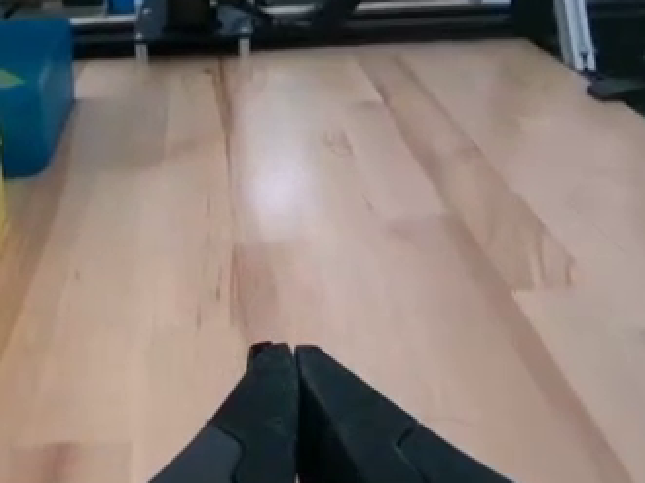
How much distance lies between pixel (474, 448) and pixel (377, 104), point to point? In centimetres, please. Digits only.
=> 36.2
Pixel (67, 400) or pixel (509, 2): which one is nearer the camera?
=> pixel (67, 400)
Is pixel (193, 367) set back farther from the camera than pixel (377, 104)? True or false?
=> false
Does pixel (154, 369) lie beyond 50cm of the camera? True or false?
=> false
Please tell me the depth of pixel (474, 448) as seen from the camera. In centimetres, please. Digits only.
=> 25.0
